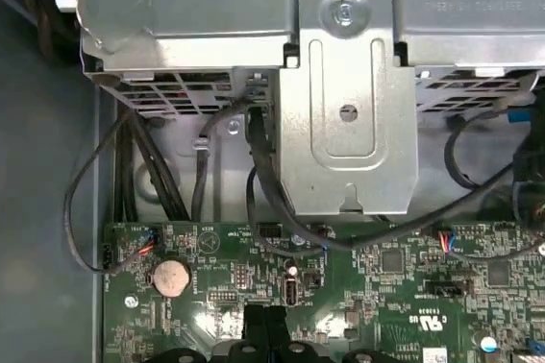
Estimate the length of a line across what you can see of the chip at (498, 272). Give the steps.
Real size ≈ 1.3 cm
Opposite edges: (498, 261), (498, 285)
Size in the image = 285 − 261 = 24 px
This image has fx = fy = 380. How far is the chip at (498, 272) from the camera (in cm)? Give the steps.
Distance from the camera = focal length × real size / size in the image = 380 × 1.3 / 24 = 20.6 cm
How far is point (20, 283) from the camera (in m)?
0.14
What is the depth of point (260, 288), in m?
0.21
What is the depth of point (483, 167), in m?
0.23
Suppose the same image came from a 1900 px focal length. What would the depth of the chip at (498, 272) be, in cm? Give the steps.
Distance from the camera = focal length × real size / size in the image = 1900 × 1.3 / 24 = 102.9 cm
